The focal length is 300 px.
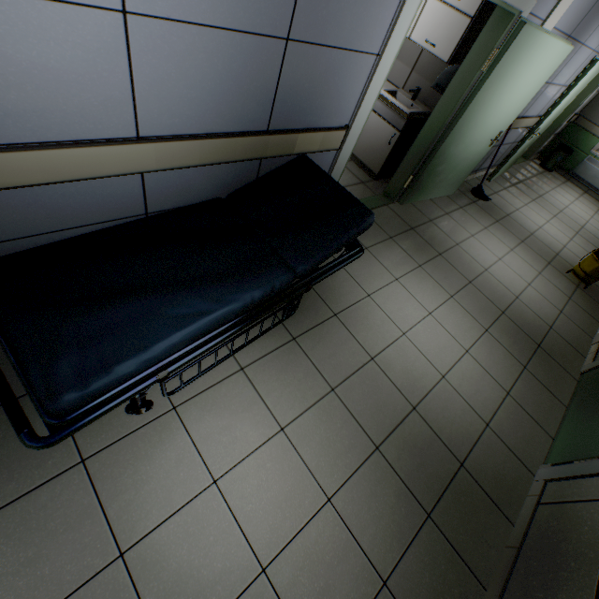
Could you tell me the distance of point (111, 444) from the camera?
168cm

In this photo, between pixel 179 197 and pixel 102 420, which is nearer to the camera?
pixel 102 420

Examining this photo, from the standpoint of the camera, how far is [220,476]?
69.0 inches

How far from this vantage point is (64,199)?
1.52m

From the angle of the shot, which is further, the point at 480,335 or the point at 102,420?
the point at 480,335

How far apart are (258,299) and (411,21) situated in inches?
84.4

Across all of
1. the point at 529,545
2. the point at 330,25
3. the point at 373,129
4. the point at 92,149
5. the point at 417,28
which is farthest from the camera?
the point at 373,129

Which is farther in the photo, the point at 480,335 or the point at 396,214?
the point at 396,214

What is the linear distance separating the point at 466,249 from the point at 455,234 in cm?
29

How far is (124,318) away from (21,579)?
1236mm

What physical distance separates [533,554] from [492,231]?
13.8ft

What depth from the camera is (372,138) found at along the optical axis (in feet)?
13.9

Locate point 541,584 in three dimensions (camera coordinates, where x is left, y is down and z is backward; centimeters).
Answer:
(-134, 158, -166)

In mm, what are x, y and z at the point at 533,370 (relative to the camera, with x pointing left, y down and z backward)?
(-2438, 738, -3127)

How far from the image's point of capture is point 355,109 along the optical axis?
2.34 meters

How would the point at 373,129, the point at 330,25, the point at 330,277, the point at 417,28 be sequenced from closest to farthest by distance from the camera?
the point at 330,25 → the point at 330,277 → the point at 417,28 → the point at 373,129

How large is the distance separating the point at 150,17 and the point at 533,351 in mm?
4172

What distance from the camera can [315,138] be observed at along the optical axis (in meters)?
2.24

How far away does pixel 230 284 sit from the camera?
1.55m

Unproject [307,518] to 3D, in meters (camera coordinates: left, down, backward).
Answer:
(-0.05, 1.29, -1.76)

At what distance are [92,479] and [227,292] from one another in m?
1.22

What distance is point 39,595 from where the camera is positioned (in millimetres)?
1301

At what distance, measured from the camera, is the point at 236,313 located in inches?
59.8
